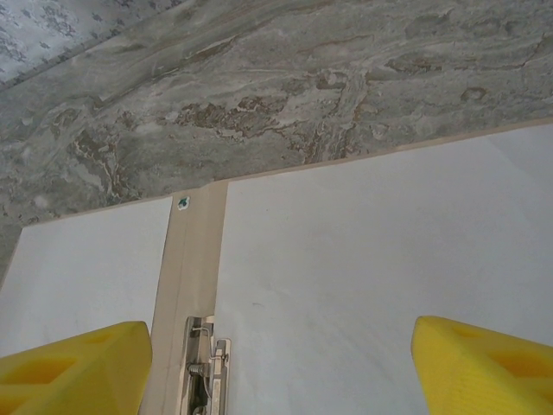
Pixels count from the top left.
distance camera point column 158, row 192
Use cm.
That's 30.5 centimeters.
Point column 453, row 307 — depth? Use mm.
About 174 millimeters from the camera.
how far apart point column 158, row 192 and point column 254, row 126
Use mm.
That's roughly 105 millimeters.
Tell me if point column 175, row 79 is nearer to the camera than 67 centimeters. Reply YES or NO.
YES
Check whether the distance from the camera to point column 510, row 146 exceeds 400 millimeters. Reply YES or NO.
NO
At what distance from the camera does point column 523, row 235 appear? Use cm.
17.4 centimeters.
